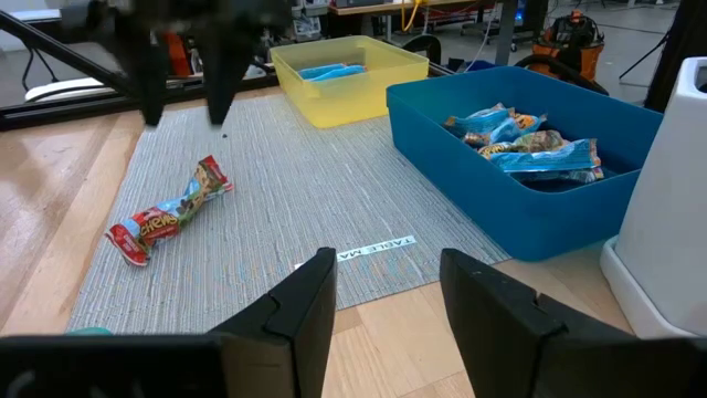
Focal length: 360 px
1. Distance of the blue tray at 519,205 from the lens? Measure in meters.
Around 0.245 meters
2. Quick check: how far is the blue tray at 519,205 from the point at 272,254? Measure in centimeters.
Around 19.0 centimeters
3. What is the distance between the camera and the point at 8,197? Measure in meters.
Around 0.397 meters
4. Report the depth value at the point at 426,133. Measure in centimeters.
Around 34.1 centimeters
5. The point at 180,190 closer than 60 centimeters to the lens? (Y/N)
Y
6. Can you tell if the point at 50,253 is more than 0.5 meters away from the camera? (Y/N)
N
